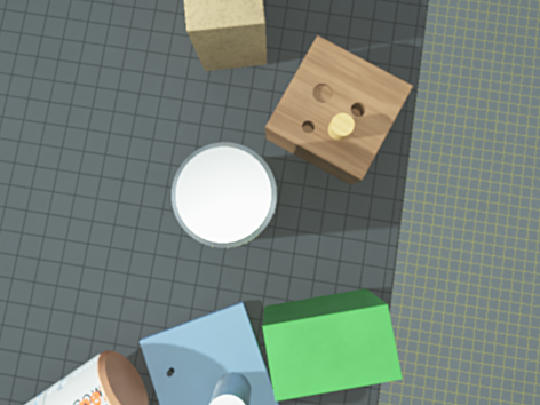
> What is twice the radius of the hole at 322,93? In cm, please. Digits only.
1.7
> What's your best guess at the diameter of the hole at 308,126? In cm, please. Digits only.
1.1
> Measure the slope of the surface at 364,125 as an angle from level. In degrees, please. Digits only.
0
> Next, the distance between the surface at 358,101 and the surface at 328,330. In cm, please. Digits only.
18.2
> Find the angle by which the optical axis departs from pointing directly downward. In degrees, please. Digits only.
2
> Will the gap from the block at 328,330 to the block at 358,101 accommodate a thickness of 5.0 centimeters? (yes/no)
yes
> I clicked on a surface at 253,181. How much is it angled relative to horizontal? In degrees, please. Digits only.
0
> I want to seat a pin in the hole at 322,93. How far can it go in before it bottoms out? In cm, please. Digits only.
0.4
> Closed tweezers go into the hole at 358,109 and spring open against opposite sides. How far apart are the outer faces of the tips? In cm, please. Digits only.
1.2
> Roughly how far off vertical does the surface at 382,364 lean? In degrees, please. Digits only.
90
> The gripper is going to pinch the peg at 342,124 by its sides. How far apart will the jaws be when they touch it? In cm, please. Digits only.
1.8
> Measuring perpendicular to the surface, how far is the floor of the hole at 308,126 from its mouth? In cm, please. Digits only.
1.9
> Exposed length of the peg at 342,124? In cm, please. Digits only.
2.0
